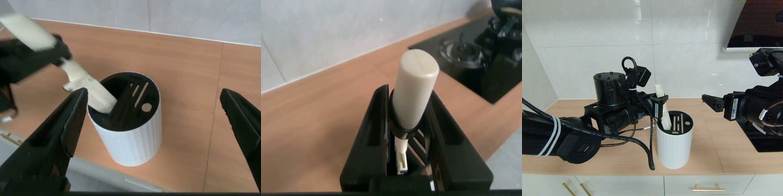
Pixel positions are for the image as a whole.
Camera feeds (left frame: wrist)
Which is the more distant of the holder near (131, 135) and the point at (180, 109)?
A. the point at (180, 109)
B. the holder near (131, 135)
A.
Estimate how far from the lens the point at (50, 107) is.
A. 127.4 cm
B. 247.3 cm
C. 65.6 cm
C.
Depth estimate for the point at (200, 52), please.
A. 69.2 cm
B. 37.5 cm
A.
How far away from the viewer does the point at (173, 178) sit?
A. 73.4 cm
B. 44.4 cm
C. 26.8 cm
B.
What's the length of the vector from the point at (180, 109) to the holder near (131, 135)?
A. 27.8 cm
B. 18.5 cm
A.
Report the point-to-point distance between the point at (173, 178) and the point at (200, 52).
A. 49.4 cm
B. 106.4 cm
A.
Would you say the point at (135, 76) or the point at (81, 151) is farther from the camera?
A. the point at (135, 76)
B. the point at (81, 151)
B.
